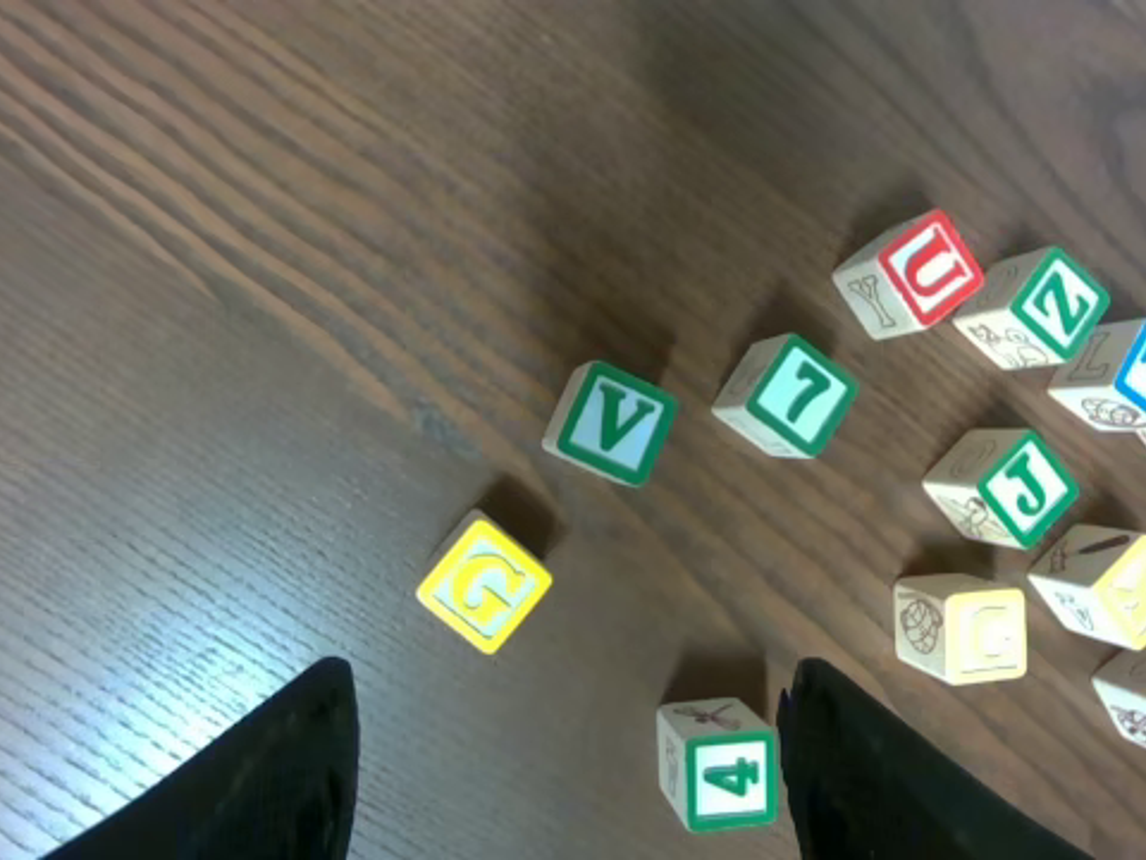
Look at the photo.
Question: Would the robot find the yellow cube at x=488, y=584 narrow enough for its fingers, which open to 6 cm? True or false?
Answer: true

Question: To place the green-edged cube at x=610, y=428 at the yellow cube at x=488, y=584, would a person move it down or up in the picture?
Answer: down

